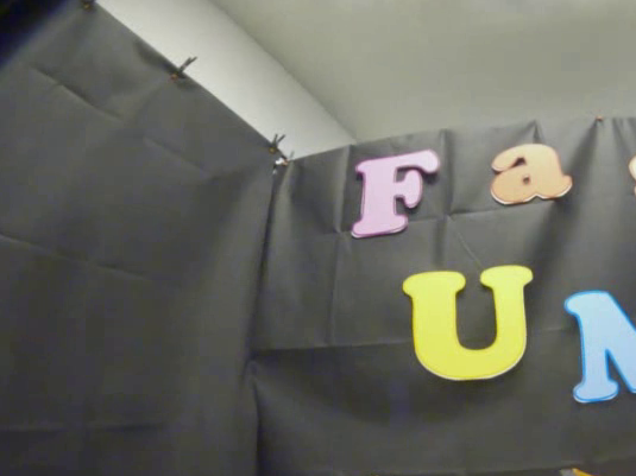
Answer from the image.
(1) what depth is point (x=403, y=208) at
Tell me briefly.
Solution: 1.212 metres or so.
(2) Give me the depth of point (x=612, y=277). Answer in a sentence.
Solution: Its depth is about 0.749 metres.
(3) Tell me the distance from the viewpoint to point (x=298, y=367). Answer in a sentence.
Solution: The depth is 1.085 metres.
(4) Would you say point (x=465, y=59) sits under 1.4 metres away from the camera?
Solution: no
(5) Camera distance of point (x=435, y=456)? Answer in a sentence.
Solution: The depth is 0.762 metres.
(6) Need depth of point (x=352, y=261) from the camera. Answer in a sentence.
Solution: Its depth is about 1.185 metres.
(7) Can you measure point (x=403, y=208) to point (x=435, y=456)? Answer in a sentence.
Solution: It's about 0.853 metres.
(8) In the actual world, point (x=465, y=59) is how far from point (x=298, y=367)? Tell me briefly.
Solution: approx 2.821 metres
